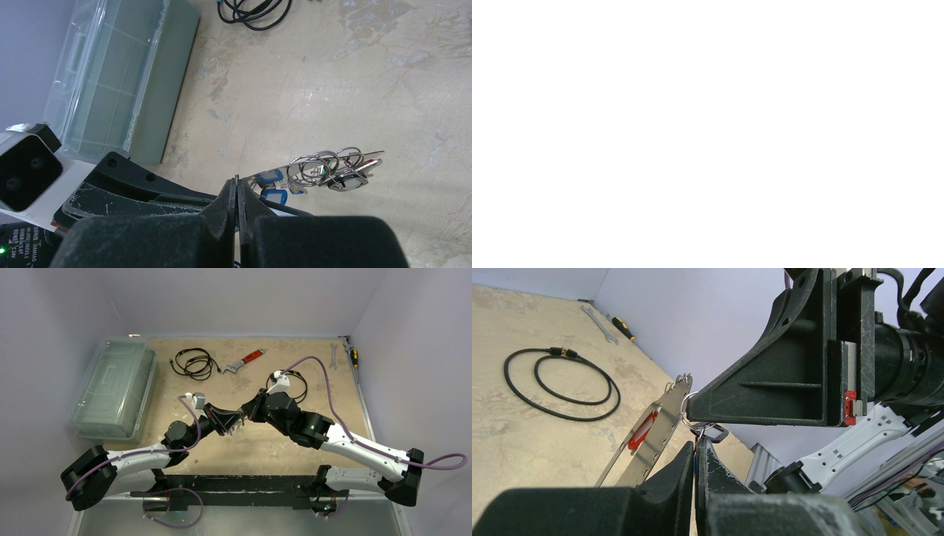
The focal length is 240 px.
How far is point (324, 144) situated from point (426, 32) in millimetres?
198

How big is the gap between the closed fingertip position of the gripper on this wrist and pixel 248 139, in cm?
30.7

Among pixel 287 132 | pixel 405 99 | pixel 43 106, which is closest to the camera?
pixel 405 99

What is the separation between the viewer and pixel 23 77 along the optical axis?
516mm

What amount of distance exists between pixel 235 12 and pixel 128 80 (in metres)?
0.265

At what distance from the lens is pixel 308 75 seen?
1.331ft

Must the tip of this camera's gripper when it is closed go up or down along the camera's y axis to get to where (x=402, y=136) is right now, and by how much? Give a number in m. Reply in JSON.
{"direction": "up", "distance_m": 0.028}

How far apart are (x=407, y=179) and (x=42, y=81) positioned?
726mm

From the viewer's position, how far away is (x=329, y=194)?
0.351 metres

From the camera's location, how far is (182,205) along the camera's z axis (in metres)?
0.168

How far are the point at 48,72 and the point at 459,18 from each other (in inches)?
29.80

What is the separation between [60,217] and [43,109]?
1.728 feet

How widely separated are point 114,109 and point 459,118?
54.5 centimetres

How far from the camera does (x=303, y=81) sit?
410 mm

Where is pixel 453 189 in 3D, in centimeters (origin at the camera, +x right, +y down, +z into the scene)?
(24.4, 5.9, 27.3)

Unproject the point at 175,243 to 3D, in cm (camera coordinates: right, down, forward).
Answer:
(-0.9, 1.4, 3.2)

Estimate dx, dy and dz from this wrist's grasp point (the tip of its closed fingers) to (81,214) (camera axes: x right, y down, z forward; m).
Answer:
(-0.105, 0.025, 0.012)

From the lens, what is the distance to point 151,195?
0.179 meters

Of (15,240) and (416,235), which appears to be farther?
(416,235)

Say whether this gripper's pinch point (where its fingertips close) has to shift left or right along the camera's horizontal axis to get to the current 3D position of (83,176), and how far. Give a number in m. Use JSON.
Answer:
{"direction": "left", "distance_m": 0.118}

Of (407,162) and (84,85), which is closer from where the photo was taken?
(407,162)

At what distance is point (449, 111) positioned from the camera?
0.944 ft

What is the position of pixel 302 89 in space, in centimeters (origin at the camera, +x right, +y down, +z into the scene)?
(10.5, -8.0, 40.8)

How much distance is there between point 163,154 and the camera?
598mm

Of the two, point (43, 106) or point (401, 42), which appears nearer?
point (401, 42)

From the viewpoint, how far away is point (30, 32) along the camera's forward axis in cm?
51.6

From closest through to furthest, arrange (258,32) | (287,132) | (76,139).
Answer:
(287,132) < (76,139) < (258,32)
